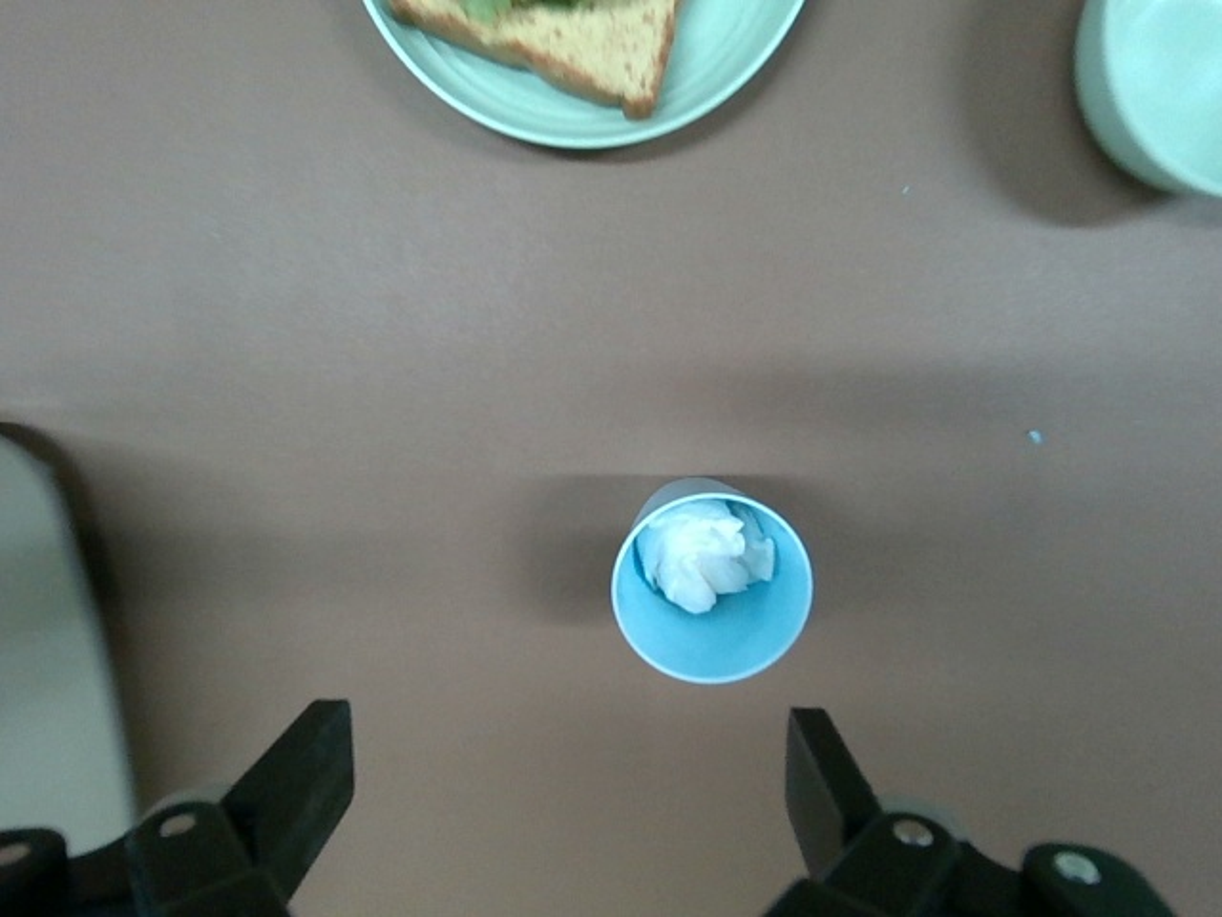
The white tissue is roughly 6 cm across.
The distance from the camera to the cup seen at 722,644 is 31 cm.
Width-wise, the cup seen at 722,644 comes in at 9 cm.
Between the white tissue seen at 701,553 and the cup seen at 722,644, the distance is 4 cm.
